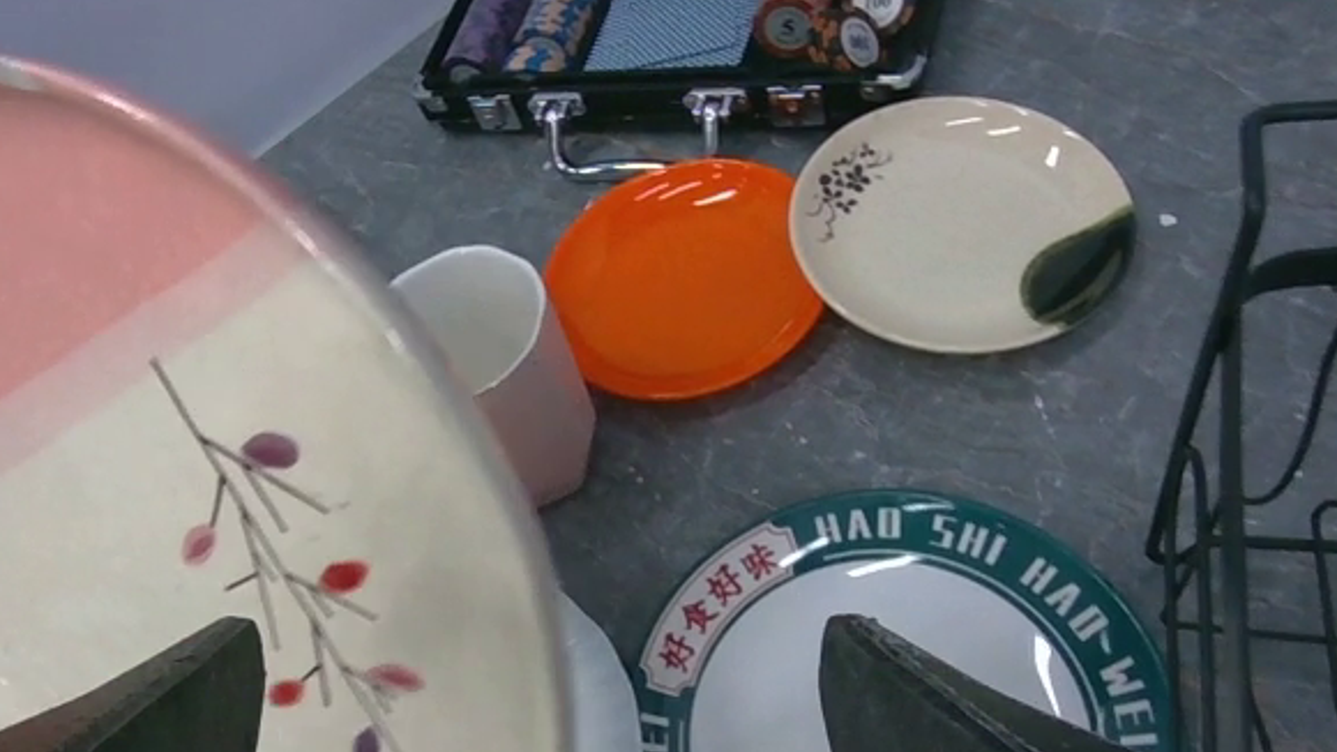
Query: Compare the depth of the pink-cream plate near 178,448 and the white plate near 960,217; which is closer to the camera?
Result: the pink-cream plate
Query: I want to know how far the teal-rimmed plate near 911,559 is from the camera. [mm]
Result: 406mm
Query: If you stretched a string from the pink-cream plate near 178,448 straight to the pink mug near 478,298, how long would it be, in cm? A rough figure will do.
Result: 27cm
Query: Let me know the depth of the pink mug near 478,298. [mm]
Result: 437mm
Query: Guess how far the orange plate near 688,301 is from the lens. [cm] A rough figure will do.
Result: 51cm
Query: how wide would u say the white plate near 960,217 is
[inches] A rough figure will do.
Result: 6in
